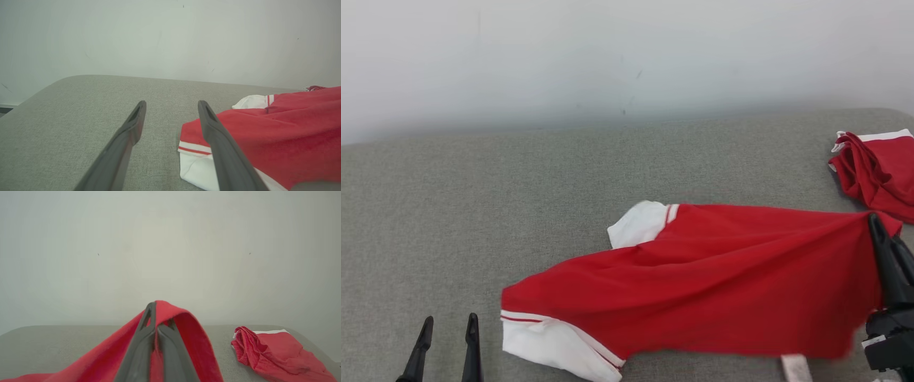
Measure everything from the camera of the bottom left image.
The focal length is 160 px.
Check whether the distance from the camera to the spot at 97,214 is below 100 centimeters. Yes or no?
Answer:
yes
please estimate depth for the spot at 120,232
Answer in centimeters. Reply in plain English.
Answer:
Along the camera's viewing axis, the spot at 120,232 is 59.6 centimeters out.
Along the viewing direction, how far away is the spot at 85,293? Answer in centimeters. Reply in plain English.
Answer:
From the lens, the spot at 85,293 is about 67.8 centimeters away.
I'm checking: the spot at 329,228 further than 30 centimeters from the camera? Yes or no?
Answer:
yes
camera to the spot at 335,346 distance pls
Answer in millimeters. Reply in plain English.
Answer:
The z-distance from the camera to the spot at 335,346 is 601 millimeters.
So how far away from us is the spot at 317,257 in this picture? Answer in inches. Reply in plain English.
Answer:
The distance from the camera to the spot at 317,257 is 21.2 inches.
